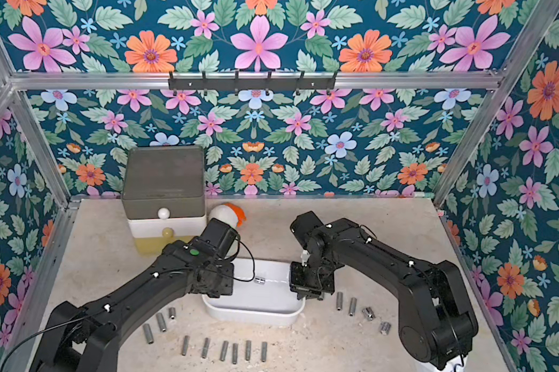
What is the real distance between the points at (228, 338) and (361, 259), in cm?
40.8
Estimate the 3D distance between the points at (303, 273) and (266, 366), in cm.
23.1
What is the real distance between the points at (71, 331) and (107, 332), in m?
0.060
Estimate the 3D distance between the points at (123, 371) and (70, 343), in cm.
40.4
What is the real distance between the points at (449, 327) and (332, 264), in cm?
27.4
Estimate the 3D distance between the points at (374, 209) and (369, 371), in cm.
53.1
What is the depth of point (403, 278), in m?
0.572
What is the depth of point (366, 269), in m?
0.659
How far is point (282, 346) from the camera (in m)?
0.925
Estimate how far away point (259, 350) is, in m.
0.914
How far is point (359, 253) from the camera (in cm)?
66.5
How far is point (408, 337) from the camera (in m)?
0.577
